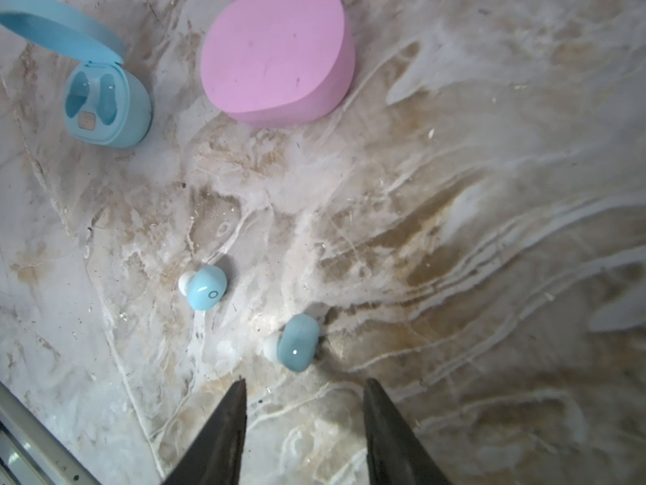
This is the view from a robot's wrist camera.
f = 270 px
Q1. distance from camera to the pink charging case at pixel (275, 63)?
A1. Somewhere near 9.1 centimeters.

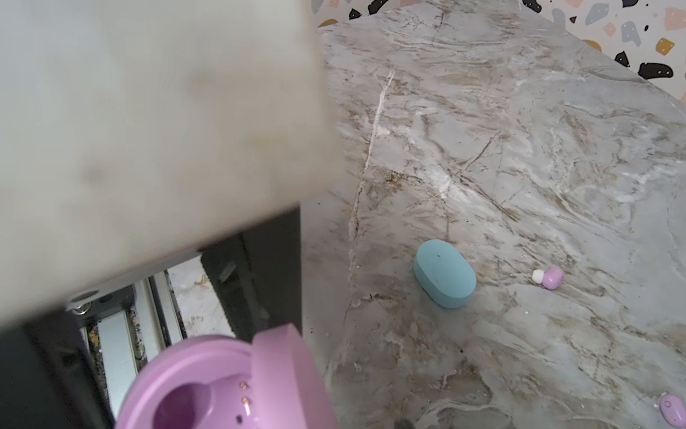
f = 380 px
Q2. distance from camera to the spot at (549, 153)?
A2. Somewhere near 46.1 centimeters.

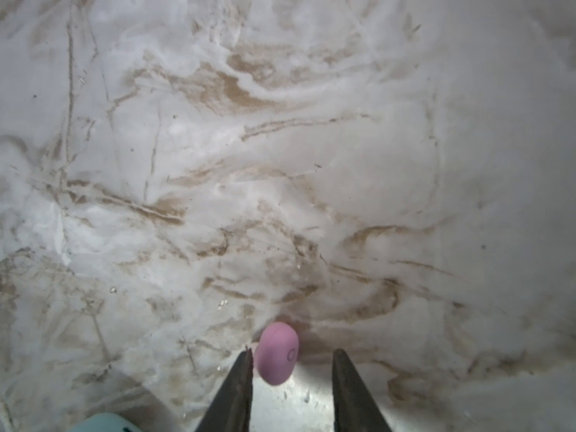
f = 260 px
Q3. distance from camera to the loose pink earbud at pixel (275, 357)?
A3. Somewhere near 9.7 centimeters.

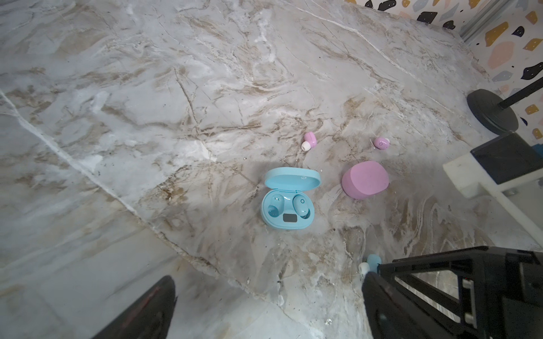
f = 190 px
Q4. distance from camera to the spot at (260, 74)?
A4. Somewhere near 29.7 centimeters.

